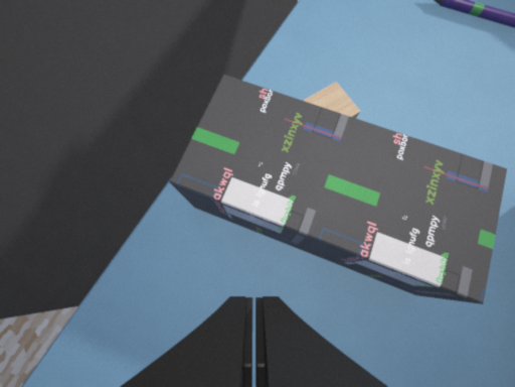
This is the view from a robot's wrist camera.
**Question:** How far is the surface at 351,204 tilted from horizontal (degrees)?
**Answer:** 0°.

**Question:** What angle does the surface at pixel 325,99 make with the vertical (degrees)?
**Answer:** 90°.

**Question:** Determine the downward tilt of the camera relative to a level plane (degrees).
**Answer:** 74°.

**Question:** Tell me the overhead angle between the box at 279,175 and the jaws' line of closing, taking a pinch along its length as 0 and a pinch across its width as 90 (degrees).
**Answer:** 22°.

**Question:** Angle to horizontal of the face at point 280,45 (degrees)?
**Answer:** 0°.

